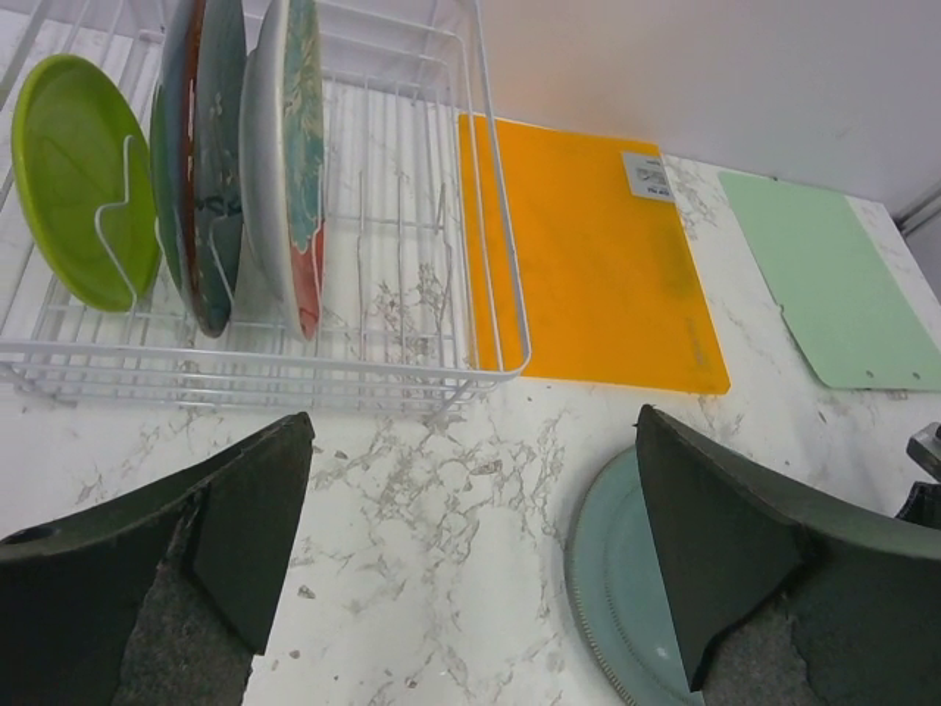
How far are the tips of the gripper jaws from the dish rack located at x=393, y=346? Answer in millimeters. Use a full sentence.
Right now, the dish rack located at x=393, y=346 is 310 mm from the gripper tips.
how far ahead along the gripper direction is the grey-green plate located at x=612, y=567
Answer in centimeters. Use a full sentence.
Ignoring sideways offset, the grey-green plate located at x=612, y=567 is ahead of the fingertips along the gripper's axis by 6.2 cm.
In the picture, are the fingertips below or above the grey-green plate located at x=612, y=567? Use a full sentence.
In the picture, the fingertips are above the grey-green plate located at x=612, y=567.
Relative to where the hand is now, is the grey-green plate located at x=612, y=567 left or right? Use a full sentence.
From the hand's current position, the grey-green plate located at x=612, y=567 is to the right.
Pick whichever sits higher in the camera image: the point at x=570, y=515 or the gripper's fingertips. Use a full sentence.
The gripper's fingertips are higher in the camera image.
